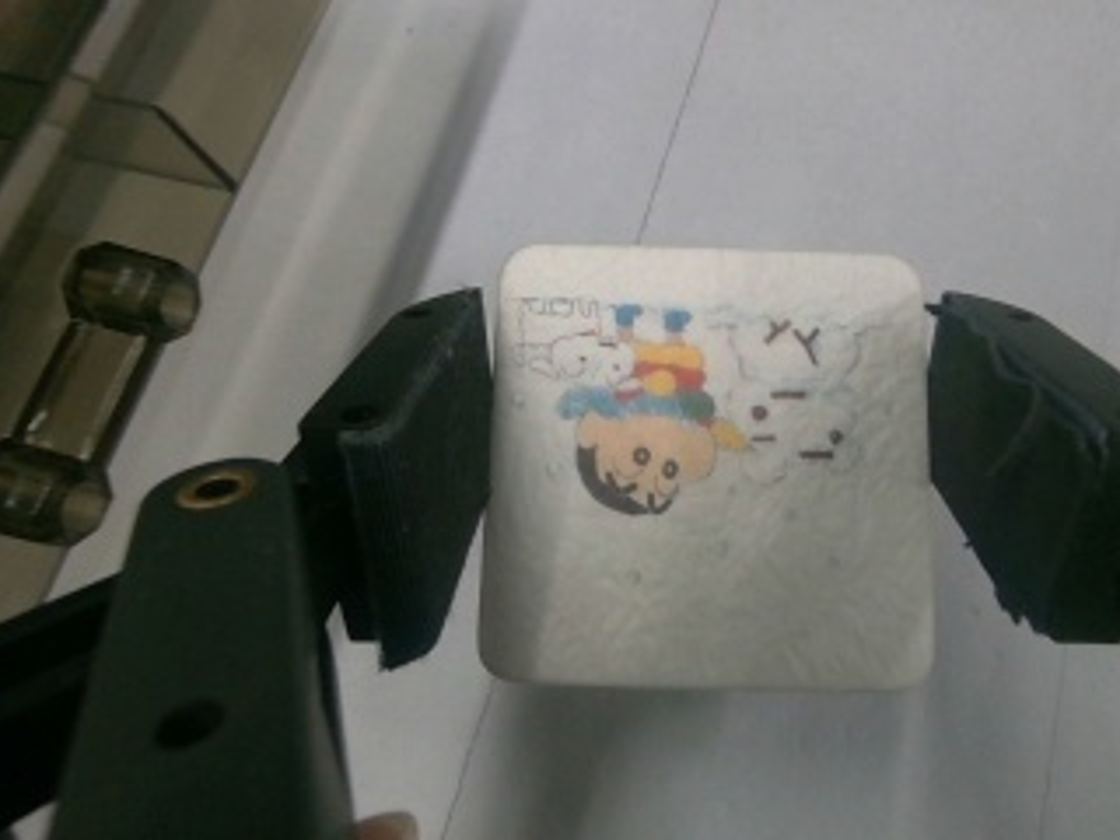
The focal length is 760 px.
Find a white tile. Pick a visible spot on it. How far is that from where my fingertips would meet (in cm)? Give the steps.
Where the fingertips would meet: pixel (691, 387), depth: about 10.8 cm
White tile: pixel (712, 474), depth: about 8.9 cm
Ahead = object depth - fingertip depth = 8.9 - 10.8 = -1.9 cm
Right of the fingertips: about 0.2 cm
Down from the fingertips: about 1.1 cm
Straight-line distance = sqrt(ahead^2 + right^2 + down^2) = sqrt((-1.9)^2 + 0.2^2 + 1.1^2) = 2.2 cm
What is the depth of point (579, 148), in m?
0.16
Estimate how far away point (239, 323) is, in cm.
14.7
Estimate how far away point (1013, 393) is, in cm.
8.1
